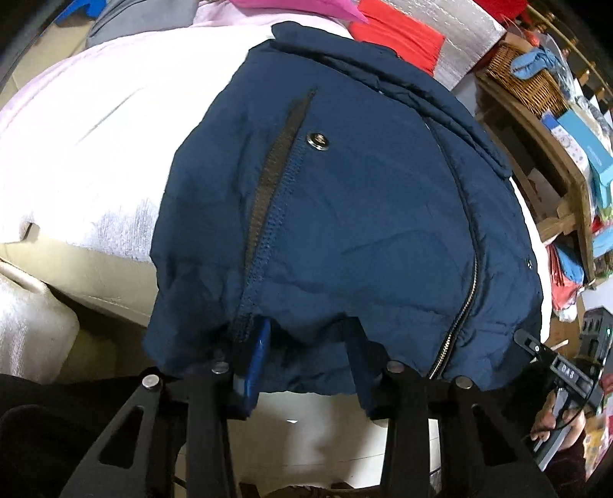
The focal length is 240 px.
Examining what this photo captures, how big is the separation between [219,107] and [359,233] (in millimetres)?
124

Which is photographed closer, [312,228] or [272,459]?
[312,228]

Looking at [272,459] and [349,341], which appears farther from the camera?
[272,459]

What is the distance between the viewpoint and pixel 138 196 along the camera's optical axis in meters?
0.111

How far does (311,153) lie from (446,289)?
0.132 meters

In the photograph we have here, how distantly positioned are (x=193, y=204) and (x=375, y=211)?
0.101m

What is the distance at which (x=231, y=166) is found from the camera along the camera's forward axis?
0.374ft

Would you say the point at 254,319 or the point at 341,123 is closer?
the point at 254,319

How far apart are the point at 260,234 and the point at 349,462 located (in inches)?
23.67

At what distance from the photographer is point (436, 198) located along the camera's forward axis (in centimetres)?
15.9

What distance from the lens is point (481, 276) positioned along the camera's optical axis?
166 mm

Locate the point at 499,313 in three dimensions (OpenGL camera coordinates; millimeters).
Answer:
(192, -50, -170)

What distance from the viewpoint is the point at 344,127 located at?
0.493ft

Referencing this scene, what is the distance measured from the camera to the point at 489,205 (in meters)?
0.202

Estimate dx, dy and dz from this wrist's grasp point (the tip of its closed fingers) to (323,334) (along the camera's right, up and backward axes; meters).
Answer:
(0.010, -0.007, -0.002)

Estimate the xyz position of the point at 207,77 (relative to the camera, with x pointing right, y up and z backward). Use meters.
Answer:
(-0.093, 0.174, -0.155)

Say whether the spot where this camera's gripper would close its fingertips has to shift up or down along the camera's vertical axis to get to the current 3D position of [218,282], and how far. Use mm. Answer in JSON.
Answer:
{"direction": "up", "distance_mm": 25}

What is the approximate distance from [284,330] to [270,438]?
0.431 metres

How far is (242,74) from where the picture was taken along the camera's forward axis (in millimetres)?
152

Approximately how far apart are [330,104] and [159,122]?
5.32 inches

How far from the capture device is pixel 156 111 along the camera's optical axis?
0.126m

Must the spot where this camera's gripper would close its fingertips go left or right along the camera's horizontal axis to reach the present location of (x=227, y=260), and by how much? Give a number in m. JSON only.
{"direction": "left", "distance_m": 0.038}

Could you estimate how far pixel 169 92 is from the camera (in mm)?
136

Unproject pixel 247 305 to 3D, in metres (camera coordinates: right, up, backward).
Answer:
(-0.029, -0.021, -0.113)

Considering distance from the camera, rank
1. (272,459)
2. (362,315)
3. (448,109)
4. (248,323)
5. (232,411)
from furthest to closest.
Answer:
(272,459) > (448,109) > (362,315) > (248,323) > (232,411)

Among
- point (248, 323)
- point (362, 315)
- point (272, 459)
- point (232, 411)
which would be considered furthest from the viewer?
point (272, 459)

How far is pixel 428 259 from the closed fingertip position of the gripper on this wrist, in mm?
91
